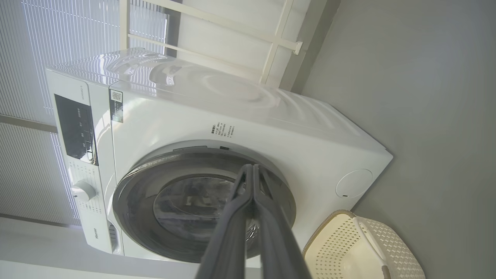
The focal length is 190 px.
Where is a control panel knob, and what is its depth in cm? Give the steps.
Location: (83, 191)
Edge pixels: (76, 182), (88, 200)
Size in pixels = √((88 − 76)² + (200 − 182)²) = 22 px
Actual size ≈ 5.3 cm
Depth = focal length × actual size / size in pixels = 190 × 5.3 / 22 = 45.8 cm
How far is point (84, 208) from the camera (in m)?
0.530
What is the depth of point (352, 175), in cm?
52.2
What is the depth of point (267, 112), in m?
0.504
